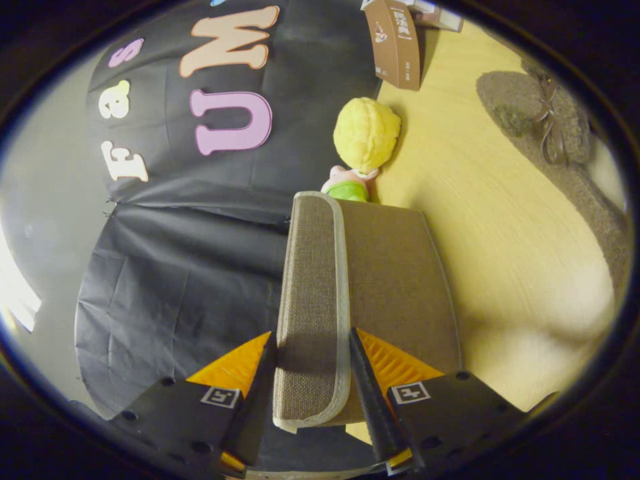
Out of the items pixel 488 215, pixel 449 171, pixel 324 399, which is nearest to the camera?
pixel 324 399

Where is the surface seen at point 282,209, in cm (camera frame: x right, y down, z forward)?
(-15.6, -14.6, 89.5)

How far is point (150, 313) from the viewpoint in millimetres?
655

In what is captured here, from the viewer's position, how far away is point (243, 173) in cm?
81.2

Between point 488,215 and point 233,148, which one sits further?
point 233,148

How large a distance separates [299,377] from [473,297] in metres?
0.17

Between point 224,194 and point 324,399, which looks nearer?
point 324,399

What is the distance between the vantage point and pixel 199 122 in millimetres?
602

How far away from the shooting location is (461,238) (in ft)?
0.66

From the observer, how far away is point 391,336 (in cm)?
15.2

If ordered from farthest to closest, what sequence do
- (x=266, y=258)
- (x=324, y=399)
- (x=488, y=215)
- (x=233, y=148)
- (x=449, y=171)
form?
(x=266, y=258), (x=233, y=148), (x=449, y=171), (x=488, y=215), (x=324, y=399)

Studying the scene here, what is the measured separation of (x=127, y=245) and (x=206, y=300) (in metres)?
0.61

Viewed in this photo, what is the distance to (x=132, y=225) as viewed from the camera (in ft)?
2.80

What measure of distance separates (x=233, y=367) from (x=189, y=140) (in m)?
0.91

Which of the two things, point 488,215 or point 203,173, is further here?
point 203,173

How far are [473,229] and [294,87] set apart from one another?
26.44 inches

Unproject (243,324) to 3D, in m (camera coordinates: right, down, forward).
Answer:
(-0.280, 0.350, 0.706)

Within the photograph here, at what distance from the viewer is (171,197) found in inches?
34.39

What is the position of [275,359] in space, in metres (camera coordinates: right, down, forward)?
(-0.027, 0.085, 0.116)

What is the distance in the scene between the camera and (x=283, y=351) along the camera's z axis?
0.12 m

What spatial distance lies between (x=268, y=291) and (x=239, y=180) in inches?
20.97

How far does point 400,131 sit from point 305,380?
1.435ft

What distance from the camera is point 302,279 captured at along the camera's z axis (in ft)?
0.52
